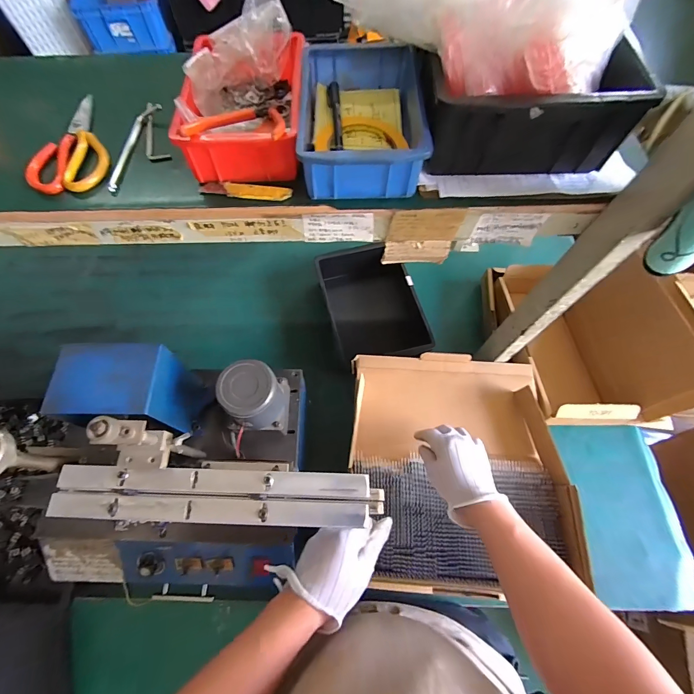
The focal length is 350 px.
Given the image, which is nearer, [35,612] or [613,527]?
[613,527]

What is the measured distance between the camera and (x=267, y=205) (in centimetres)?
39.5

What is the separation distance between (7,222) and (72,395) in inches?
8.85

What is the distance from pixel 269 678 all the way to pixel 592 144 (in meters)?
0.601

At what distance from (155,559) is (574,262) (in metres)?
0.698

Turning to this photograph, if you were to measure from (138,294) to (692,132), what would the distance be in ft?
3.394

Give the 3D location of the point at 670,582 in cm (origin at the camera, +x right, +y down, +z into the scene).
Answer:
(57.7, 42.3, 65.2)

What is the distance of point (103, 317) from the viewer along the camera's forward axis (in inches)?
34.65

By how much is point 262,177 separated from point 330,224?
0.093 metres

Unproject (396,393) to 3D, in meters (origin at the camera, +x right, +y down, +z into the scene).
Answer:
(0.088, 0.086, 0.643)

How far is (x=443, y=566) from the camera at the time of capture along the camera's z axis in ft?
1.671

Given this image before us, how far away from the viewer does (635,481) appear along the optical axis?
0.699 m

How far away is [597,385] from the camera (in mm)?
732

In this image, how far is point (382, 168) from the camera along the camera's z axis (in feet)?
1.187

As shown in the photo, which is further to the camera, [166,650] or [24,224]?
[166,650]

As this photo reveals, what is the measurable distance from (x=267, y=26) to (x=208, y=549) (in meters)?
0.684

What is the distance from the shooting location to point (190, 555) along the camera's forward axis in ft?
1.619

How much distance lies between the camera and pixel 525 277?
76.5cm

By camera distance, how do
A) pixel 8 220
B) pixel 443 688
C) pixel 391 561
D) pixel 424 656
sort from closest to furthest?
pixel 443 688, pixel 424 656, pixel 8 220, pixel 391 561

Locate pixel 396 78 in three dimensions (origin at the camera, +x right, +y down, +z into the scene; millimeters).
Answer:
(60, -335, 447)

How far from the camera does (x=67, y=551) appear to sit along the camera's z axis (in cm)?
48.6

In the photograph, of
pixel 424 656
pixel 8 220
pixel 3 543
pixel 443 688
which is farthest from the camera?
pixel 3 543

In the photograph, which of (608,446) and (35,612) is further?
(35,612)
